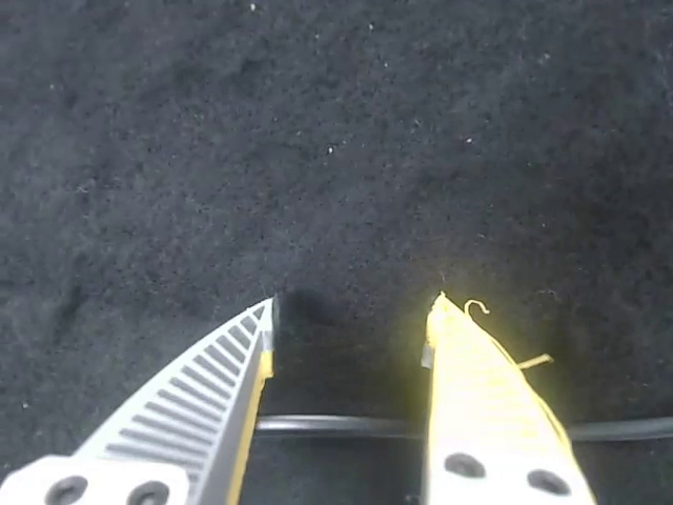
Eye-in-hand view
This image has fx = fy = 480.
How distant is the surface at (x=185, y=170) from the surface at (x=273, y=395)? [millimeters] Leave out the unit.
63
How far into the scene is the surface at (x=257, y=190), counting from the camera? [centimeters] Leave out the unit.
12.1
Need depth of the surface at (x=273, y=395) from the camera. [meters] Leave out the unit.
0.128
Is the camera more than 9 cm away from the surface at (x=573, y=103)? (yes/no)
Yes
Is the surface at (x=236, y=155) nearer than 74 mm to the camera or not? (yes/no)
No
